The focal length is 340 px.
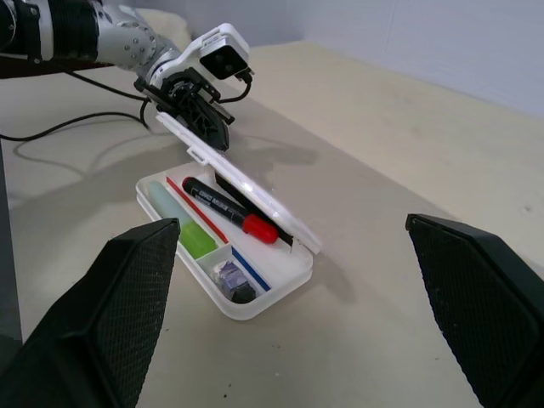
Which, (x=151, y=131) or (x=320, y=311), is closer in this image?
(x=320, y=311)

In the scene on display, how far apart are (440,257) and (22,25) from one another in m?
0.370

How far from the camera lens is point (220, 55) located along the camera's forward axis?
0.355 meters

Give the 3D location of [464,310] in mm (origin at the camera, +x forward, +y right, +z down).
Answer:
(74, 44, 24)

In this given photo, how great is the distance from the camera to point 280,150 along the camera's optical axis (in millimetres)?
470

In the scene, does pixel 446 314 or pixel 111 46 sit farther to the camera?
pixel 111 46

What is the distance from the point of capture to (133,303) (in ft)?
0.226

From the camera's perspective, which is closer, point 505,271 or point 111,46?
point 505,271

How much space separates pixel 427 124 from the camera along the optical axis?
0.572m

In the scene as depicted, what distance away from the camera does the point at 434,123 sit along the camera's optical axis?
57.6cm

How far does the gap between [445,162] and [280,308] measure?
347 mm

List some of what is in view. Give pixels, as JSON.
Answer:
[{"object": "black cable", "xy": [76, 120]}, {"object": "pale green marker", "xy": [184, 225]}]

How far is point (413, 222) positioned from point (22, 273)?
0.314m

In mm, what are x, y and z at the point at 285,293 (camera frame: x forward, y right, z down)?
(267, 14, 72)

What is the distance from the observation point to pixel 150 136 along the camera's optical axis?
476 mm

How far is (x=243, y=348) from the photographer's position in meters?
0.234

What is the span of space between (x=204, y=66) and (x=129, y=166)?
15.4cm

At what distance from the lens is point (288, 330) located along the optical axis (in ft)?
0.809
